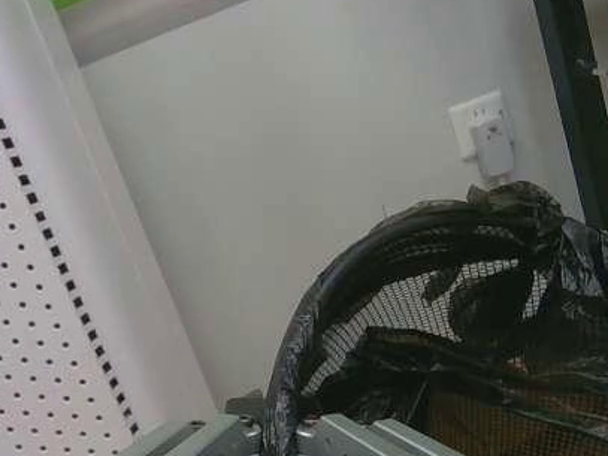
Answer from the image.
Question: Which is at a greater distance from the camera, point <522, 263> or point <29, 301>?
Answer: point <29, 301>

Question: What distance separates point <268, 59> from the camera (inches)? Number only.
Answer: 36.2

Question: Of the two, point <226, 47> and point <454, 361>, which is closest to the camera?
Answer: point <454, 361>

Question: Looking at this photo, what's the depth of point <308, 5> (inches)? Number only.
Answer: 36.0

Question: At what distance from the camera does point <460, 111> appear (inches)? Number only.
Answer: 37.9

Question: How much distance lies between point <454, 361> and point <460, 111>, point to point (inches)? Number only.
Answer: 28.9

